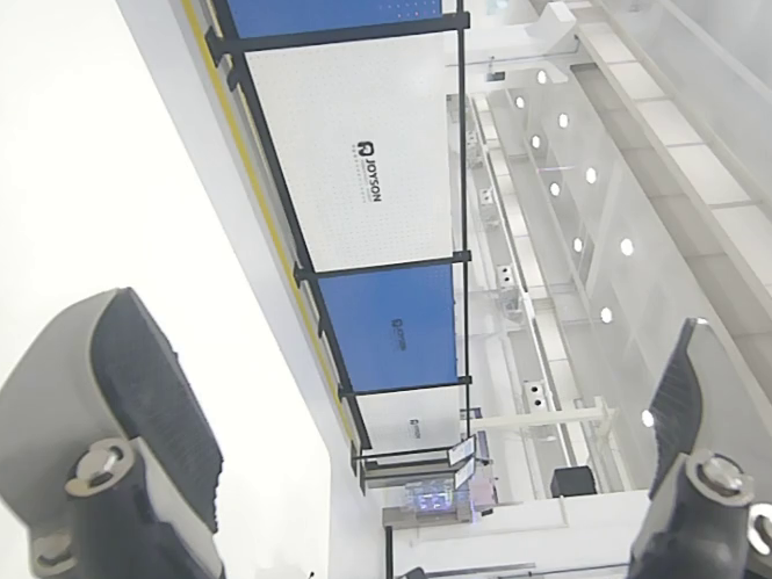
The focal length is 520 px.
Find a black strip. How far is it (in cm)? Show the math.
Position in the image: (444, 23)
Opposite edges: (222, 48), (469, 20)
Size in the image = sqrt((469 - 222)^2 + (48 - 20)^2) = 249 px
True size ≈ 106.1 cm
Distance from the camera = focal length * true size / size in the image = 520 * 106.1 / 249 = 221.6 cm
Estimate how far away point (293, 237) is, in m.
2.954
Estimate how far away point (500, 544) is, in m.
4.044
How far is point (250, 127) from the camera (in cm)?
251.8
